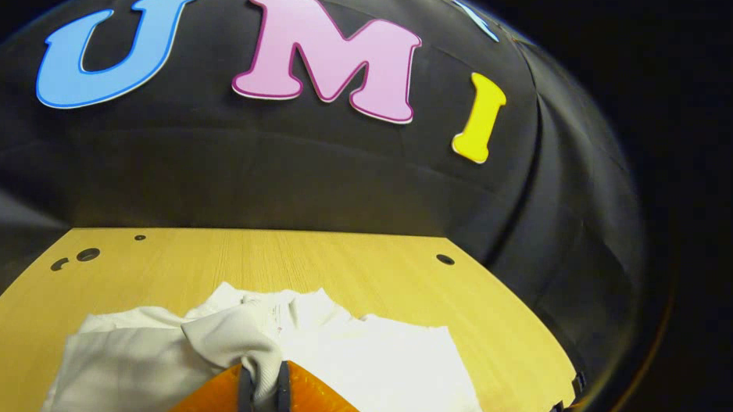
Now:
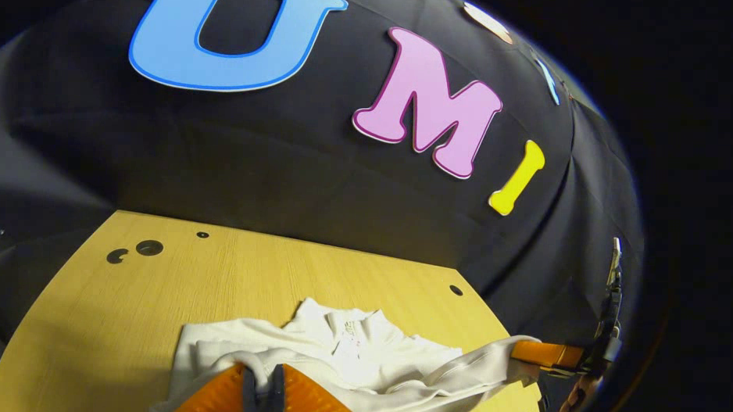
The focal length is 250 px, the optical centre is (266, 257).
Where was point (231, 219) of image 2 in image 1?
[169, 219]
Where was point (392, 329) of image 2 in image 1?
[334, 310]
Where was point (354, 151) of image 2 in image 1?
[252, 118]
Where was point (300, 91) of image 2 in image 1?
[177, 79]
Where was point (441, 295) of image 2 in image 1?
[423, 267]
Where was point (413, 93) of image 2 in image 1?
[295, 44]
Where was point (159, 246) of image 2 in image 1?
[96, 252]
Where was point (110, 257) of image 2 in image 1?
[53, 266]
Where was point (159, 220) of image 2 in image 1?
[105, 231]
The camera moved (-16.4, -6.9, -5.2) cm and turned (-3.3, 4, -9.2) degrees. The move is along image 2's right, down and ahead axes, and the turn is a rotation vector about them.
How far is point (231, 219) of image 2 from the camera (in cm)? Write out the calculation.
In image 1: (169, 219)
Lens distortion: too large to triangulate
Depth by eye ≈ 54.9 cm
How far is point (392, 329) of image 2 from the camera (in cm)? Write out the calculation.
In image 1: (334, 310)
Lens distortion: too large to triangulate
Depth by eye ≈ 39.3 cm
